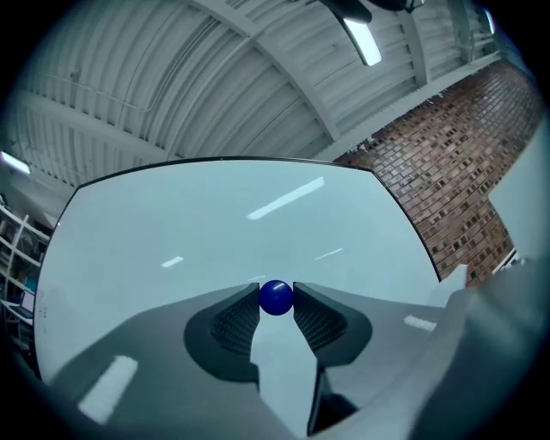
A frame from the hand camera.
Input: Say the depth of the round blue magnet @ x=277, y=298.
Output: 10.1 cm
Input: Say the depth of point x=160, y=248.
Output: 17.8 cm
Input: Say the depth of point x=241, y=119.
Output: 137.7 cm
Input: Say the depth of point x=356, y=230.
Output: 25.9 cm
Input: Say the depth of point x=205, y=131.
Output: 131.9 cm
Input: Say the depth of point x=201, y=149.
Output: 154.3 cm
